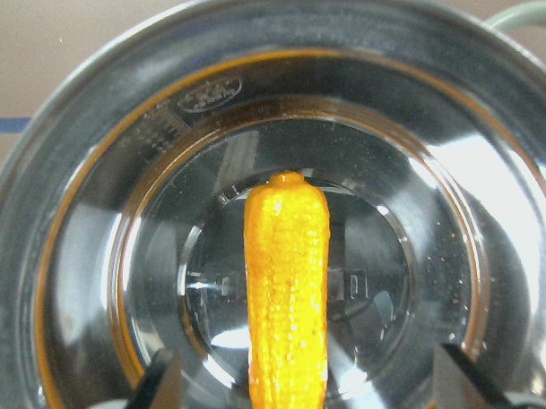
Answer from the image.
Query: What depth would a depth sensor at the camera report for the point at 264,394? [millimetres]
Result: 214 millimeters.
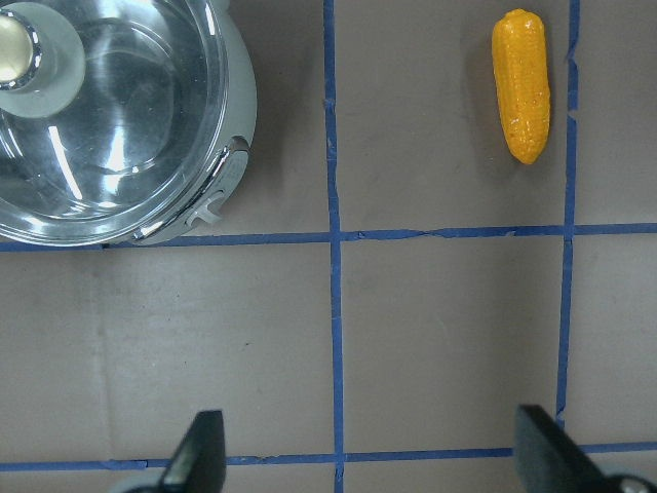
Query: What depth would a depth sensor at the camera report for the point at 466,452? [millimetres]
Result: 510 millimeters.
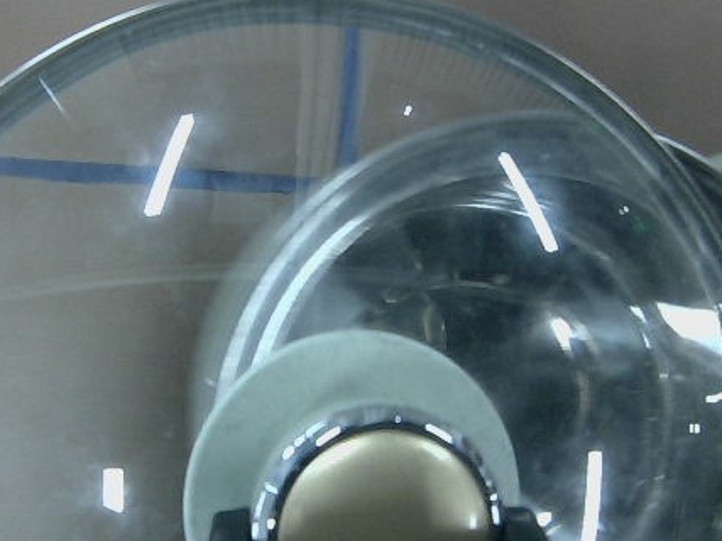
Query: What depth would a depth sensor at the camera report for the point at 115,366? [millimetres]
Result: 364 millimeters.
